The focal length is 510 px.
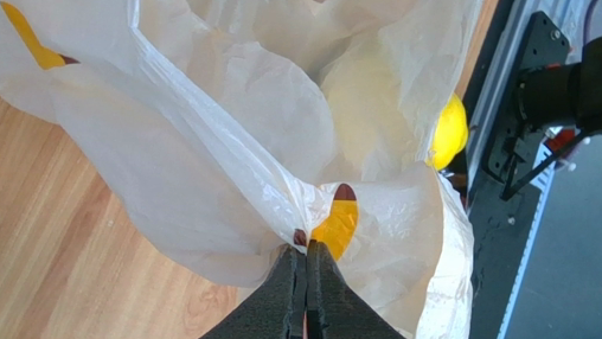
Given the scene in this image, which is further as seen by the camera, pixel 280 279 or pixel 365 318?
pixel 280 279

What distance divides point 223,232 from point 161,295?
0.684ft

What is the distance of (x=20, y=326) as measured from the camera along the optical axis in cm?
30.4

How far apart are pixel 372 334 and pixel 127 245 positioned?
286mm

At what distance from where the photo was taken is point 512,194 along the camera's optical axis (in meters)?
0.533

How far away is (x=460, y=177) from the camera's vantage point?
46.9cm

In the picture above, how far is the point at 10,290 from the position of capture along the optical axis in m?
0.303

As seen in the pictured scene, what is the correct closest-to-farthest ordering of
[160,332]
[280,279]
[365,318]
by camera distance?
[365,318], [280,279], [160,332]

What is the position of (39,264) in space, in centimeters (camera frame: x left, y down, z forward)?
(15.9, 5.8, 31.1)

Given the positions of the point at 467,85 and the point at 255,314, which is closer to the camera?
the point at 255,314

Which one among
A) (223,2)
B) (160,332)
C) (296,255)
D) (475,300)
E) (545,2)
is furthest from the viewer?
(545,2)

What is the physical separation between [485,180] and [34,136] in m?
0.409

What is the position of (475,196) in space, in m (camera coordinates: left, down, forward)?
(-0.177, 0.027, 0.514)

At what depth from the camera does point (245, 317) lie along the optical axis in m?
0.091

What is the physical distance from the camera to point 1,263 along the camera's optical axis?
30.1 centimetres

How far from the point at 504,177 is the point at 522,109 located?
0.076 m

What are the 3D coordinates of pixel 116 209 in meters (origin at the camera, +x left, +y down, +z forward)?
(0.121, 0.026, 0.336)

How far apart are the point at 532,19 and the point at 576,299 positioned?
0.334 metres

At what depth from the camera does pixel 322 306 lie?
0.316 feet

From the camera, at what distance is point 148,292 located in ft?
1.132

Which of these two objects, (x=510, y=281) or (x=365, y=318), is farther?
(x=510, y=281)

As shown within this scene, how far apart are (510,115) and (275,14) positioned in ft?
1.101

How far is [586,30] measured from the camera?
2.009 ft
